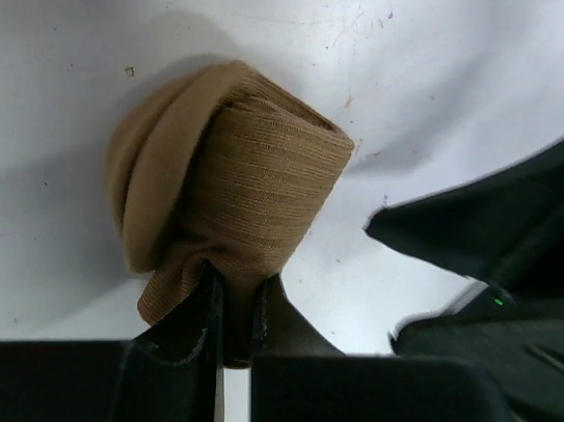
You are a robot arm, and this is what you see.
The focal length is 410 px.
Compare the spot at x=183, y=121 with the spot at x=336, y=306: which one is closer to the camera? Tell me briefly. Answer: That would be the spot at x=183, y=121.
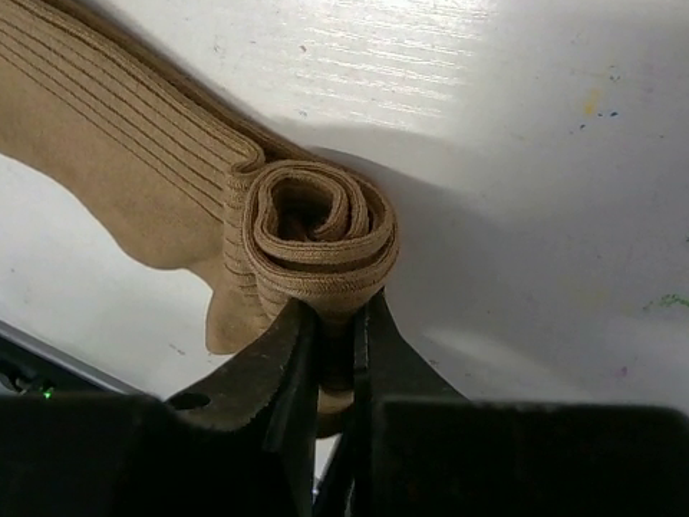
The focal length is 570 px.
Compare the spot at x=19, y=244 with the spot at x=243, y=86: which one is closer to the camera? Tell me briefly. Answer: That would be the spot at x=243, y=86.
